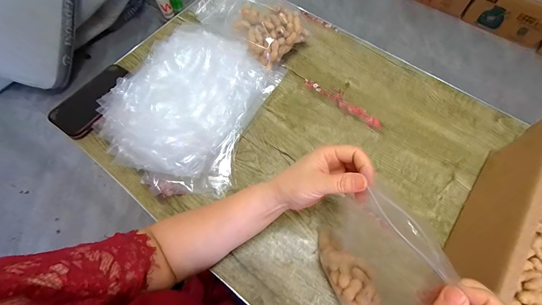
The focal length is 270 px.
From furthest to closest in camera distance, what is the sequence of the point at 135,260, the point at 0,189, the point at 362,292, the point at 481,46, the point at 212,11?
the point at 481,46 → the point at 0,189 → the point at 212,11 → the point at 362,292 → the point at 135,260

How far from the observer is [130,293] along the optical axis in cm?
27.4

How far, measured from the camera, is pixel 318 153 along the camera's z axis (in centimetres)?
31.1

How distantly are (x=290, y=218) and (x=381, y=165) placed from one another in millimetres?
187

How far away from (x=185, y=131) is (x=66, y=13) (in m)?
1.170

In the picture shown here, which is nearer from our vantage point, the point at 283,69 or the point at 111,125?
the point at 111,125

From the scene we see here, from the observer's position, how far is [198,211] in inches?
14.19

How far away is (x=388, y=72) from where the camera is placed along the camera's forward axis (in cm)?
54.3

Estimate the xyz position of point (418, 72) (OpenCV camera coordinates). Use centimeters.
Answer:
(30.3, -16.5, 54.6)

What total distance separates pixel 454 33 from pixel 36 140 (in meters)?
2.298

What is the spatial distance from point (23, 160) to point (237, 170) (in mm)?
1310

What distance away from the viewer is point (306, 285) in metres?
0.390

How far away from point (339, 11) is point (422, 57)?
1.931 feet

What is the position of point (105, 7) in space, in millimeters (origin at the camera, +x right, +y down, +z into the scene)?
(-821, -720, 1318)

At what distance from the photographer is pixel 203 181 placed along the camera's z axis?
0.443 m

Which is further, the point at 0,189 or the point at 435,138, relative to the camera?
the point at 0,189

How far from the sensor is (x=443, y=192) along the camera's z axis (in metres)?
0.444

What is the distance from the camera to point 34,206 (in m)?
1.154

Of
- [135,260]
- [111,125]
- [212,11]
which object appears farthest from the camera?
[212,11]

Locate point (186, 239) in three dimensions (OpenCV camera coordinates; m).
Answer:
(-0.111, 0.114, 0.349)

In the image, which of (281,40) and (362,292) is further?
(281,40)

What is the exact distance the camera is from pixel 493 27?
1.475 m

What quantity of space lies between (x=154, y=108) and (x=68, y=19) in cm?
113.6
